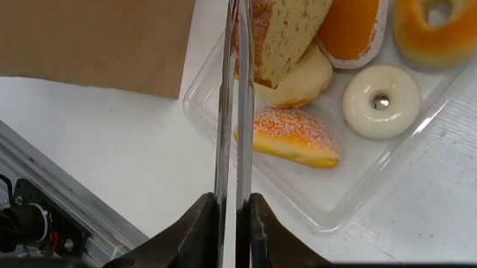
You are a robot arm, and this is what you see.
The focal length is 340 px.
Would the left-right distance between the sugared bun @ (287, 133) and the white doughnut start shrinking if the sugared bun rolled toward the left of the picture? no
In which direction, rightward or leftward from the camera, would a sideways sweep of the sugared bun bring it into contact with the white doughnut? rightward
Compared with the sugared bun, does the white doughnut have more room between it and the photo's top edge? no
